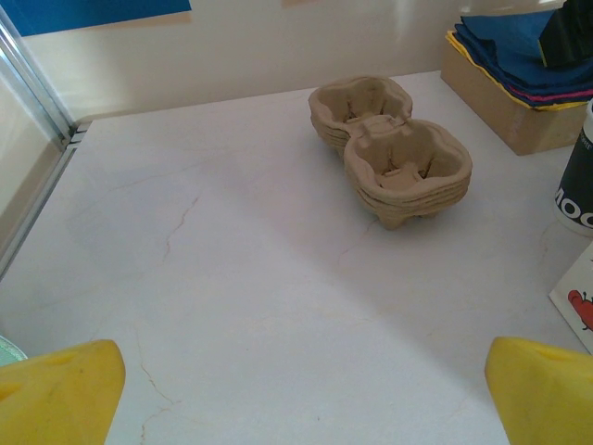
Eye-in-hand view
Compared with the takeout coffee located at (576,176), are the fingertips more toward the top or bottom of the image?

The fingertips are closer to the bottom edge than the takeout coffee located at (576,176).

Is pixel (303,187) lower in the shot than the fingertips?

Nope.

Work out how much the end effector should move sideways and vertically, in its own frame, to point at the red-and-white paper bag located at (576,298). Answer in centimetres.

Move 20.5 centimetres to the right and 9.6 centimetres down.

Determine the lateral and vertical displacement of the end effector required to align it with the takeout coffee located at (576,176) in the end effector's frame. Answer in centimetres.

The in-plane displacement from the gripper axis to the takeout coffee located at (576,176) amounts to 23.8 centimetres to the right and 2.7 centimetres down.

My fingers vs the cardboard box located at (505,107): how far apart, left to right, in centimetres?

Maybe 23.5 centimetres to the right.

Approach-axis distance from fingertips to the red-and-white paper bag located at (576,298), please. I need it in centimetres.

About 14.9 centimetres along the axis.

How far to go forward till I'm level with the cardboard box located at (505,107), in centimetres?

Looks like 36.4 centimetres.

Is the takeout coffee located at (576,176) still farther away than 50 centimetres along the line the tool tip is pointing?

nope

